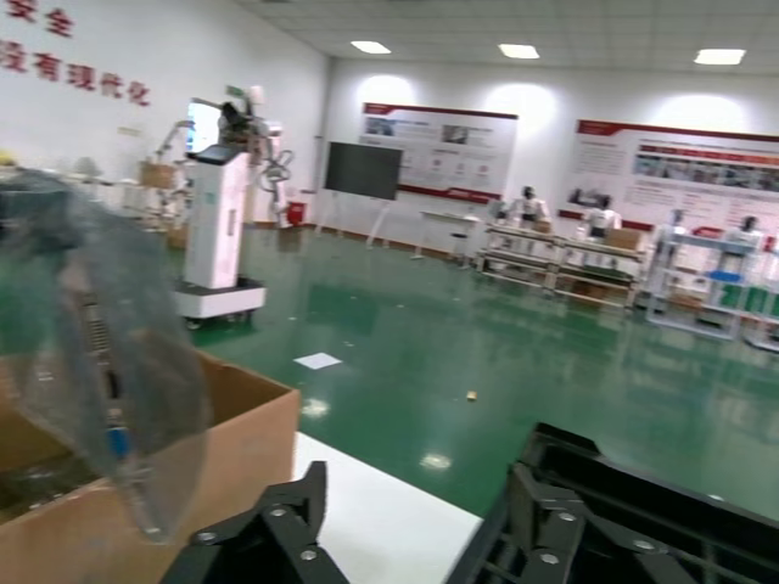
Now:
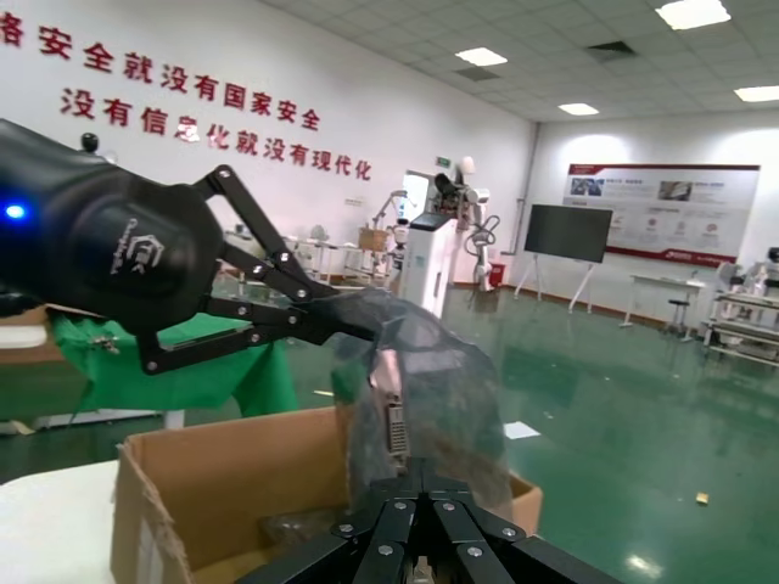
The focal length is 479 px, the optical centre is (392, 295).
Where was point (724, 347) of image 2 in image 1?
[493, 272]
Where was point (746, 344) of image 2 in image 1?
[509, 269]
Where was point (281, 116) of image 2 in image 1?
[14, 12]
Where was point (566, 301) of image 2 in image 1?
[365, 237]
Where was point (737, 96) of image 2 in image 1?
[501, 51]
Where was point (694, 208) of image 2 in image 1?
[470, 151]
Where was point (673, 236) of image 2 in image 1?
[454, 176]
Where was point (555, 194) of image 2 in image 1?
[351, 132]
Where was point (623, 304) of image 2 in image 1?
[415, 239]
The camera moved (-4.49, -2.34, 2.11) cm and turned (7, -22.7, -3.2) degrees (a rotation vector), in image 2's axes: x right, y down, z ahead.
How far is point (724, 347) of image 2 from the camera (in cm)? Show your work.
In image 1: (493, 272)
Lens distortion: small
Corrected for the turn = (493, 272) rotated by (-7, 22.7, 3.2) degrees = (723, 345)
Shift in y = 345 - 347 = -2 px, too small to triangulate
Depth by eye ≈ 539.8 cm
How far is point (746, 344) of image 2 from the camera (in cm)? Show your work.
In image 1: (509, 269)
Lens distortion: small
Corrected for the turn = (509, 269) rotated by (-7, 22.7, 3.2) degrees = (746, 343)
Shift in y = 343 - 344 = -1 px, too small to triangulate
Depth by eye ≈ 529.7 cm
